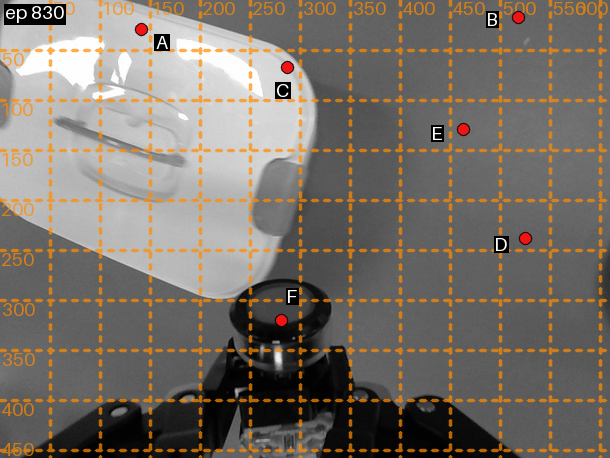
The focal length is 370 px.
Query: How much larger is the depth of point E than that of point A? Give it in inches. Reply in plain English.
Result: It's 3.5 in deeper.
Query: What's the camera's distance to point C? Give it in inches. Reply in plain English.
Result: It's 12.0 in away.
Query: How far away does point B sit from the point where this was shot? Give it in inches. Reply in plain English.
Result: 15.2 in, roughly.
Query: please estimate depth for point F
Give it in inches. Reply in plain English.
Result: Approximately 5.0 in.
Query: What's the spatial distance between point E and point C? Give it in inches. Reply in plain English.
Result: Around 8.9 in.
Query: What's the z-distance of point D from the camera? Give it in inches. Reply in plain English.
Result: It's roughly 16.5 in from the lens.
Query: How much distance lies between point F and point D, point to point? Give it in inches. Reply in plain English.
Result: I get 15.4 in.
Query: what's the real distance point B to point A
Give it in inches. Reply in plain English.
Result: Looks like 14.9 in.
